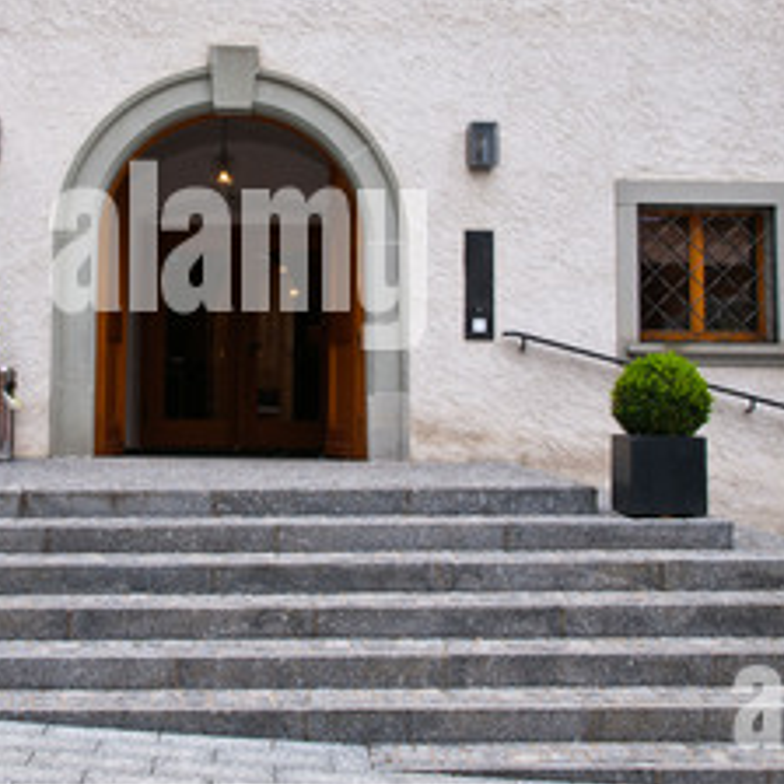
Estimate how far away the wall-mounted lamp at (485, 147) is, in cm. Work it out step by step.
Edges: (482, 121), (483, 173)
Actual span ≈ 36.4 cm
Span in pixels = √((483 - 482)² + (173 - 121)²) = 52 px
Focal length ≈ 1110 px
Distance = focal length × actual span / span in pixels = 1110 × 36.4 / 52 = 777.0 cm
